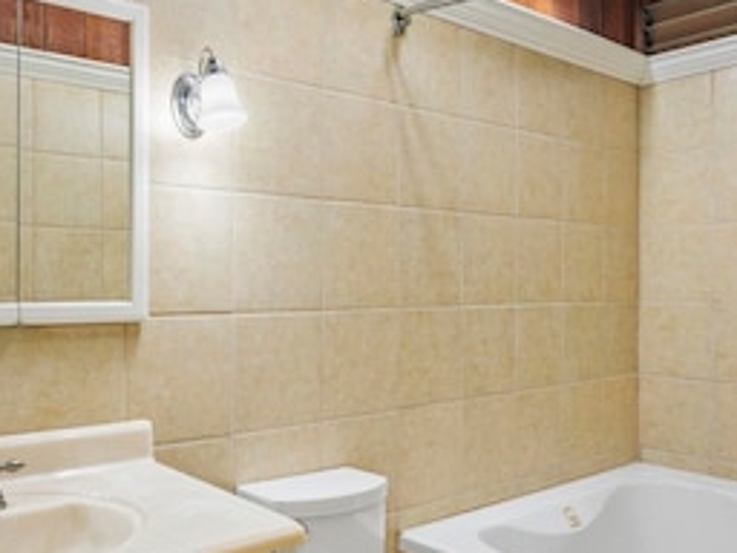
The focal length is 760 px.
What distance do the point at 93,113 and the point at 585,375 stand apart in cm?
209

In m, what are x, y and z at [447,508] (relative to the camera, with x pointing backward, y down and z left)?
(-2.39, 0.71, -0.21)

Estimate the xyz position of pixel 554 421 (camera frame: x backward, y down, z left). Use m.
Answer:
(-2.81, 0.51, -0.61)

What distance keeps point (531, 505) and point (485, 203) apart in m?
0.99

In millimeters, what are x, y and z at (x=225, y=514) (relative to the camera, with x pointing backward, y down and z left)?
(-1258, 403, 250)

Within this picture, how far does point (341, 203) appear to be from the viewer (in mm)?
2052

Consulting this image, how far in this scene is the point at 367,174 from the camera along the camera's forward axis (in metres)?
2.13

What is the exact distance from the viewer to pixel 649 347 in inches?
128

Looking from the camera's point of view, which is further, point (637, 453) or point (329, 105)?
point (637, 453)

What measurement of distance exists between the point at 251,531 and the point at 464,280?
1.40 meters

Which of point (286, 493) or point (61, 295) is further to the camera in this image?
point (286, 493)

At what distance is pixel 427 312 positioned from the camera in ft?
7.58

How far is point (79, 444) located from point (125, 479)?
13cm

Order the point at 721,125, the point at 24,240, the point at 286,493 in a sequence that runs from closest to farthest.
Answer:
the point at 24,240 < the point at 286,493 < the point at 721,125

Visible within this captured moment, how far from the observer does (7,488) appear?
4.34 ft

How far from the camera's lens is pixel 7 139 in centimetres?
139

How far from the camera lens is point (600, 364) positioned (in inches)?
120

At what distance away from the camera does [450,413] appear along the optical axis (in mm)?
2391

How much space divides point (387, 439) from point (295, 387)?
0.39 metres

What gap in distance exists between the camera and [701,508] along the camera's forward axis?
9.61ft

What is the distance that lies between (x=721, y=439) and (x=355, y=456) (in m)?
1.63

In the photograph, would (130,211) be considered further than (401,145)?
No

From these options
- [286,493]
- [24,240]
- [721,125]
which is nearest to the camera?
[24,240]
